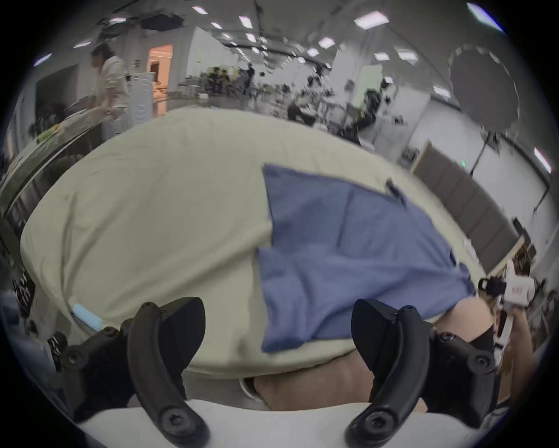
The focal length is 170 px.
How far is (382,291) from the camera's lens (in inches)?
7.70

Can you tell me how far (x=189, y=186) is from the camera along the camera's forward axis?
0.254m

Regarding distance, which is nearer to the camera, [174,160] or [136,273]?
[136,273]

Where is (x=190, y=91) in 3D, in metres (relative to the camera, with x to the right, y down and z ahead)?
(-3.085, -4.614, 3.932)

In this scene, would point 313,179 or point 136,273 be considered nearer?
point 136,273

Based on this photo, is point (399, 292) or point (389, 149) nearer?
point (399, 292)

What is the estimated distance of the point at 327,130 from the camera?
3244mm

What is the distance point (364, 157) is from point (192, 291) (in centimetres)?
98.4

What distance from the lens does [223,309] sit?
145 millimetres

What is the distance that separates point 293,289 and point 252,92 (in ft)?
24.762

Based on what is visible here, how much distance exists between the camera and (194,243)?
0.185 meters

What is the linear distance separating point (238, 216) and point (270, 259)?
0.082 m

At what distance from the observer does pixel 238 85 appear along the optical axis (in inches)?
188.64

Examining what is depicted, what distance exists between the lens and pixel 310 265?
0.688 ft

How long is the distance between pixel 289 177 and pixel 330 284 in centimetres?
23.9

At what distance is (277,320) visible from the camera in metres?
0.151

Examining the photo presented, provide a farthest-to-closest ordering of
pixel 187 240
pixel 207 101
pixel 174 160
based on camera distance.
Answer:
pixel 207 101 > pixel 174 160 > pixel 187 240

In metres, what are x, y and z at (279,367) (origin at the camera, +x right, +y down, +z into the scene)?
(0.000, 0.136, 0.120)

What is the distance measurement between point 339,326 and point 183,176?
1.129 feet

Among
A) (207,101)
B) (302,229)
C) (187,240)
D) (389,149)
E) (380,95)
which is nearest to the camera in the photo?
(187,240)

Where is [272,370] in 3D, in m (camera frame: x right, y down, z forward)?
(-0.006, 0.139, 0.117)

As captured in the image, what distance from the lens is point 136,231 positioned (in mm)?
166

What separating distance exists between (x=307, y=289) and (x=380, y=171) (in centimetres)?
77.4
